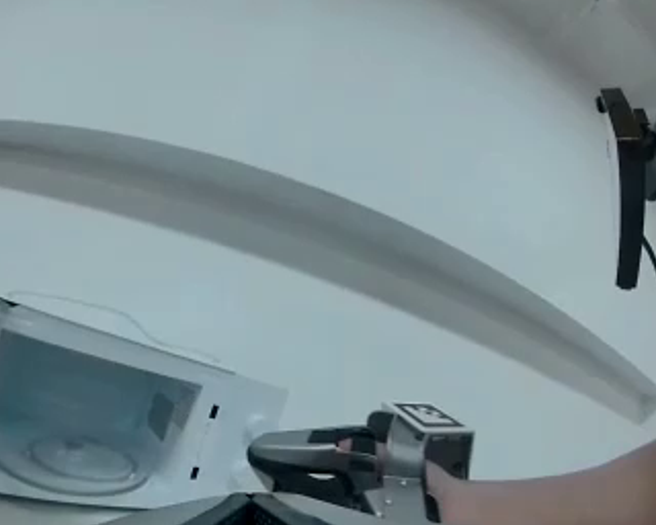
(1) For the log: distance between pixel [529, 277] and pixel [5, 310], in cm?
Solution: Close to 116.2 cm.
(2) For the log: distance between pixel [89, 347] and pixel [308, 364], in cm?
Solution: Close to 57.2 cm.
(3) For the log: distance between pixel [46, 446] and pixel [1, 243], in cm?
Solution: Close to 73.7 cm.
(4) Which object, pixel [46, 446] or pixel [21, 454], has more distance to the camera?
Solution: Pixel [46, 446] is farther.
